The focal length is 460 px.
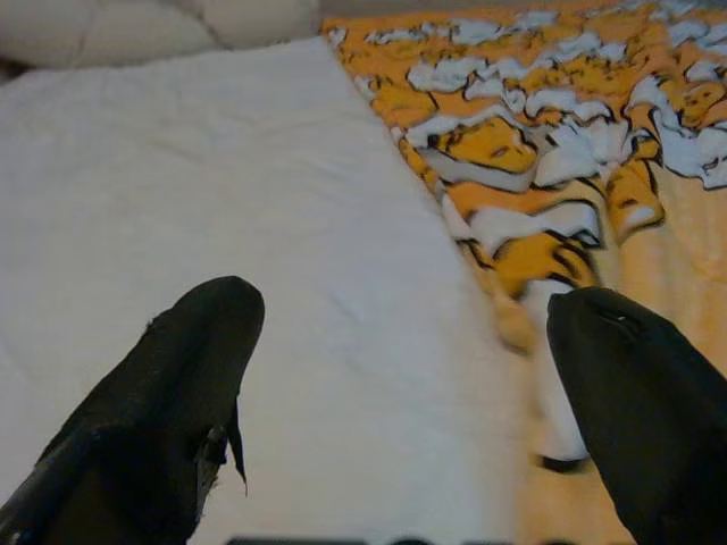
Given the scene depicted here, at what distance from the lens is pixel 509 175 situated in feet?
1.513

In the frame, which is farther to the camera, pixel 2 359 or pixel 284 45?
pixel 284 45

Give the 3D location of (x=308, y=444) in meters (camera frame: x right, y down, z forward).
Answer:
(-0.034, 0.095, 0.263)

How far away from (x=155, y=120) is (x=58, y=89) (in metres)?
0.322

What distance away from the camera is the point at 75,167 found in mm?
581

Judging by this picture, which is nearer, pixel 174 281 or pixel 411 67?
pixel 174 281

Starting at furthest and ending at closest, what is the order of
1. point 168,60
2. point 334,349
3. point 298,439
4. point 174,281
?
point 168,60
point 174,281
point 334,349
point 298,439

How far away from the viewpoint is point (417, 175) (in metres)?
0.500

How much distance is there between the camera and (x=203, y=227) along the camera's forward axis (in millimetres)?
445

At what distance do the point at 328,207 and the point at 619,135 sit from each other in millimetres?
329

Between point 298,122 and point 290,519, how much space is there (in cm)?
53.8

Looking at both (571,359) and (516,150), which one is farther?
(516,150)

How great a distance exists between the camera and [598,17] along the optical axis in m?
0.958

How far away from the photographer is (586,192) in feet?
1.154

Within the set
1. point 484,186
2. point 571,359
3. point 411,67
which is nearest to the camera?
point 571,359

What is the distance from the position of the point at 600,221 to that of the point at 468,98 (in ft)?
1.222

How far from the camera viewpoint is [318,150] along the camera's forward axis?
566 mm

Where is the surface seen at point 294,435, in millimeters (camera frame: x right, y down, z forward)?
(-43, 92, 268)

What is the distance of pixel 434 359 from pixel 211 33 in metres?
1.005

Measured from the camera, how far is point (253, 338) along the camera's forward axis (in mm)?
97

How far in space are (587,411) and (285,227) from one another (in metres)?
0.376

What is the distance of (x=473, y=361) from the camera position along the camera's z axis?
0.299 m

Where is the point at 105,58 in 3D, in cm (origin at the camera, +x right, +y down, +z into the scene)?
(-55.8, -46.2, 97.2)
